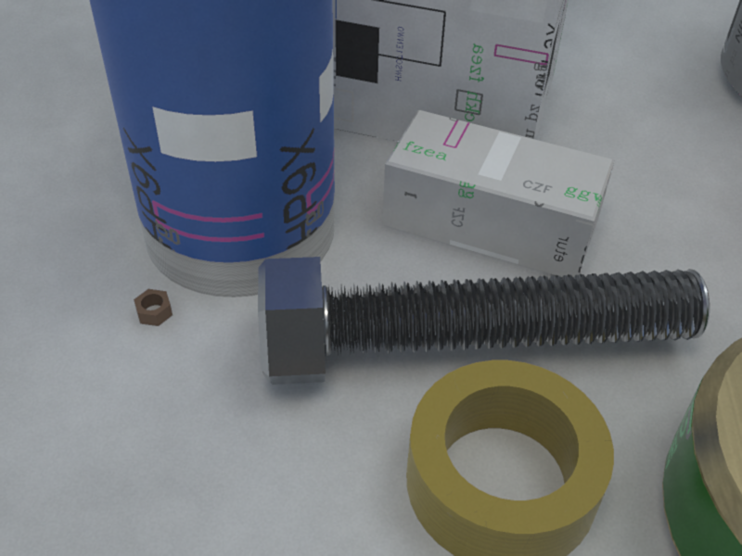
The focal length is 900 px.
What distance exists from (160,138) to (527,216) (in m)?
0.108

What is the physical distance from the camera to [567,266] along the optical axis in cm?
27.3

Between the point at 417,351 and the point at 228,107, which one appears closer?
the point at 228,107

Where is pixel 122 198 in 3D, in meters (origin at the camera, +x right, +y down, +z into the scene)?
(-0.082, -0.026, 0.298)

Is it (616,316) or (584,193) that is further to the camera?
(584,193)

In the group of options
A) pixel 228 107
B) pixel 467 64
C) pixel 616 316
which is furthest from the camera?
pixel 467 64

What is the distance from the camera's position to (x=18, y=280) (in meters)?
0.272

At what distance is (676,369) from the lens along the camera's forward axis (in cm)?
25.4

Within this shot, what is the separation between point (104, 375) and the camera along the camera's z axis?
0.248m

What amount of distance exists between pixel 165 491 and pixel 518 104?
165 millimetres

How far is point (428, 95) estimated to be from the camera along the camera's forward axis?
0.995ft

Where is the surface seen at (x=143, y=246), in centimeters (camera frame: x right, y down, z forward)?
(-7.2, -1.0, 28.3)

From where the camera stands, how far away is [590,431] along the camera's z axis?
21.7 centimetres

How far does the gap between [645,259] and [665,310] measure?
4.5 cm

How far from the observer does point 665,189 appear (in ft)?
1.008

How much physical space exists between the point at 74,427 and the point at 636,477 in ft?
0.481

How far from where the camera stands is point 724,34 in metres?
0.376

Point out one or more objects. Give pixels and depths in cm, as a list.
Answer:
- nut (153, 300): 26.5 cm
- bolt (464, 313): 23.7 cm
